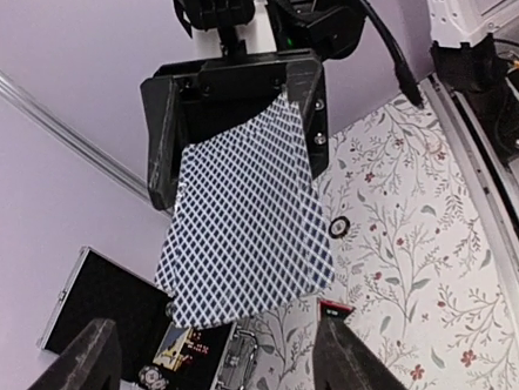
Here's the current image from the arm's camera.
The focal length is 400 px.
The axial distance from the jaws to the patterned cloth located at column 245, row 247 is 5 centimetres.
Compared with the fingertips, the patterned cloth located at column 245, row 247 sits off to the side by 1 centimetre to the right.
